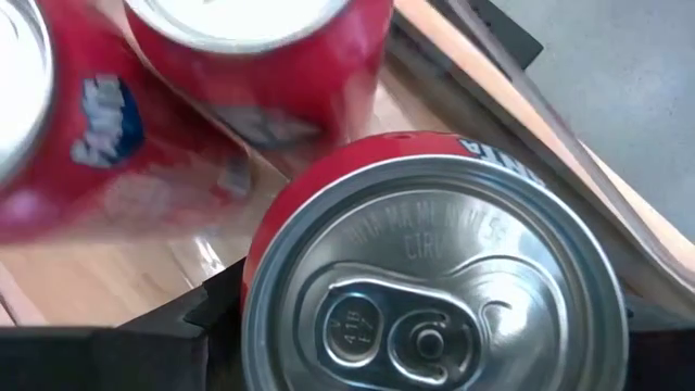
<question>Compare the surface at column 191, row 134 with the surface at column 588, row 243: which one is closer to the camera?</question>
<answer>It looks like the surface at column 588, row 243 is nearer.</answer>
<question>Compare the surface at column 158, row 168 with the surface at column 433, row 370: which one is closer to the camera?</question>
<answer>It looks like the surface at column 433, row 370 is nearer.</answer>
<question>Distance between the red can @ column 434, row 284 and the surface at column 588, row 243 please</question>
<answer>Just about 28 mm.</answer>
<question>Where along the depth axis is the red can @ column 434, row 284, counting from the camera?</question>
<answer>63 mm from the camera.</answer>
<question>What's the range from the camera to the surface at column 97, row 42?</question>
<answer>I'd estimate 72 mm.</answer>
